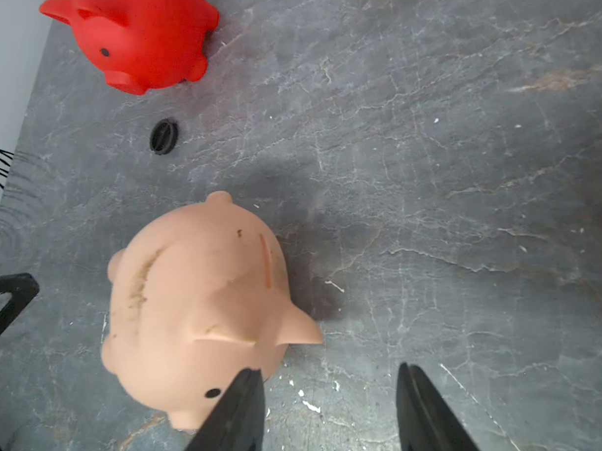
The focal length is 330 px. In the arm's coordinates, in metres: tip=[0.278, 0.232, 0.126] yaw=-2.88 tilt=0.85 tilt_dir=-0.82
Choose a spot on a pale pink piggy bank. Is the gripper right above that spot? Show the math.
Pale pink piggy bank: at (205, 313)
Going straight down, the gripper lands at: (423, 336)
Gap right in the picture ≈ -0.078 m
Gap up in the picture ≈ 0.014 m
Picture right, in the arm's axes = (cos(yaw), sin(yaw)) = (cos(-2.88), sin(-2.88)) = (-0.966, -0.259)
Picture up, in the arm's axes = (-sin(yaw), cos(yaw)) = (0.259, -0.966)
Move = gap right * picture right + gap up * picture up = -0.078 * (-0.966, -0.259) + 0.014 * (0.259, -0.966) = (0.079, 0.007) m
Goal = tip + move = (0.278, 0.232) + (0.079, 0.007) = (0.357, 0.239) m
Length of the move = sqrt(0.079^2 + 0.007^2) = 0.079 m
Lined up (within 0.02 m)? 0.079 >= 0.02, so no
